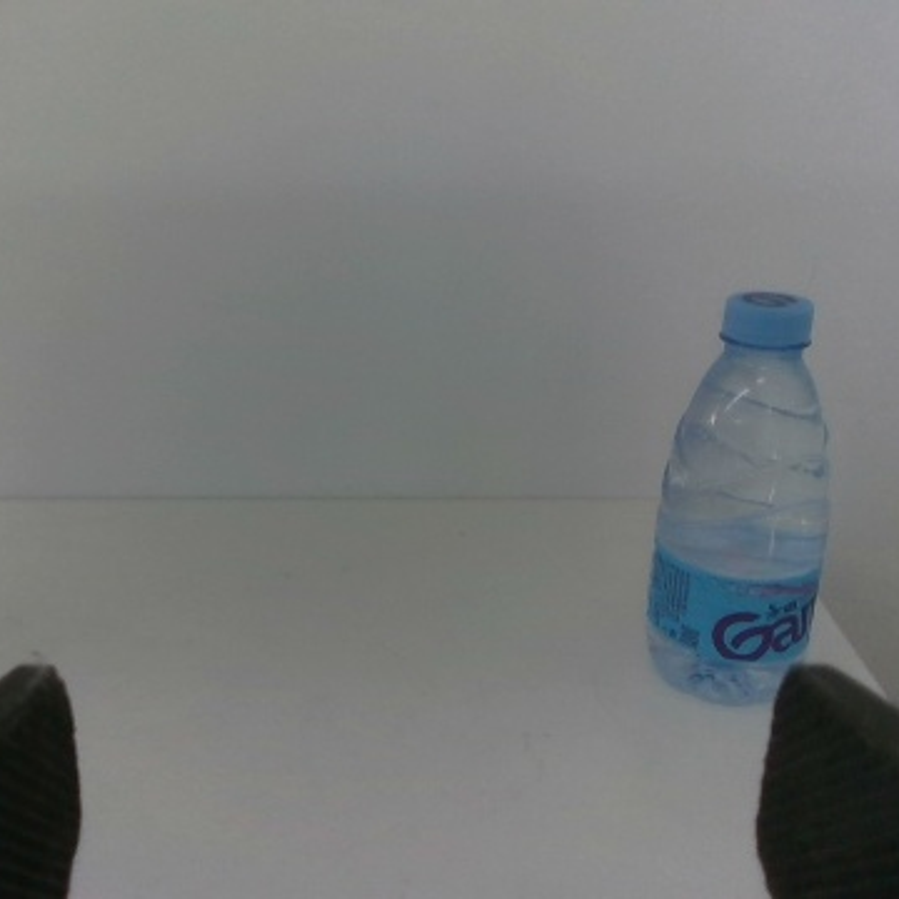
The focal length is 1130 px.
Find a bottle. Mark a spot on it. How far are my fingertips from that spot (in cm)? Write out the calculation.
Where the fingertips would meet: pixel (425, 748), depth ≈ 11.9 cm
Bottle: pixel (742, 513), depth ≈ 43.8 cm
Ahead = object depth − fingertip depth = 43.8 − 11.9 = 31.9 cm
Right of the fingertips ≈ 14.1 cm
Down from the fingertips ≈ -0.6 cm
Straight-line distance = √(ahead² + right² + down²) = √(31.9² + 14.1² + (-0.6)²) = 34.9 cm
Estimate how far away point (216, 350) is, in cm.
63.0
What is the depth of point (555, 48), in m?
0.564
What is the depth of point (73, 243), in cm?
60.8
